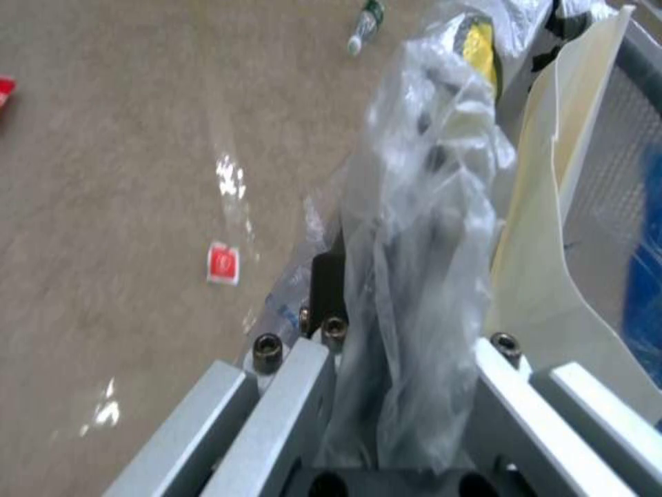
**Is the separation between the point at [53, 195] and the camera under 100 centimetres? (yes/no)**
Yes

